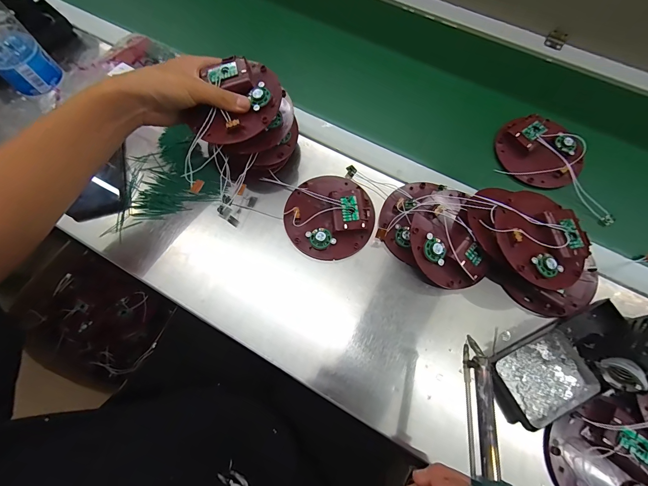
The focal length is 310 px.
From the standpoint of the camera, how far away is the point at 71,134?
1.039 feet

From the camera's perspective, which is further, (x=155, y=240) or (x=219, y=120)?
(x=155, y=240)

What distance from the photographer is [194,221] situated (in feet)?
1.384

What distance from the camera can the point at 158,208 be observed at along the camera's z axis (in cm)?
43.4

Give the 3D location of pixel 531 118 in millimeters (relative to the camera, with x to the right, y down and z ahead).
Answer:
(306, -183, 452)

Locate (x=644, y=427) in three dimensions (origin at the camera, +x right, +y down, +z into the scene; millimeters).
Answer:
(322, 185, 308)

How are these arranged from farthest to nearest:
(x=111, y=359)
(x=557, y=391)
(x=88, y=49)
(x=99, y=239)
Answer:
(x=111, y=359), (x=88, y=49), (x=99, y=239), (x=557, y=391)

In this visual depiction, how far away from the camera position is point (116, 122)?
338 millimetres

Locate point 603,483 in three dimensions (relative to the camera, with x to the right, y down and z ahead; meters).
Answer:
(0.281, 0.243, 0.308)

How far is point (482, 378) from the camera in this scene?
0.243 metres

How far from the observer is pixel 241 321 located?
1.246ft

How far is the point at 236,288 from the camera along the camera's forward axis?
397mm

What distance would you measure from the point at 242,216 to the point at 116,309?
0.594 meters

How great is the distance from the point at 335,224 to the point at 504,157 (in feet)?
0.908

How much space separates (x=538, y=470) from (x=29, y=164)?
0.605m

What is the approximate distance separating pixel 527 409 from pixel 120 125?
0.545 meters

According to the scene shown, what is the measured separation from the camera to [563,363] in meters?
0.348

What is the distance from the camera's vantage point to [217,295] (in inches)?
15.48

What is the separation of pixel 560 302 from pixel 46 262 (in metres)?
1.065

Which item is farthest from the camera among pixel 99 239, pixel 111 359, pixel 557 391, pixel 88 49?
pixel 111 359

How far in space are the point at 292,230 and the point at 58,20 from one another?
573 mm

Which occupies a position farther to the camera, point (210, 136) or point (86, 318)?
point (86, 318)

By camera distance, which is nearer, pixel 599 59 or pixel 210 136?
pixel 210 136
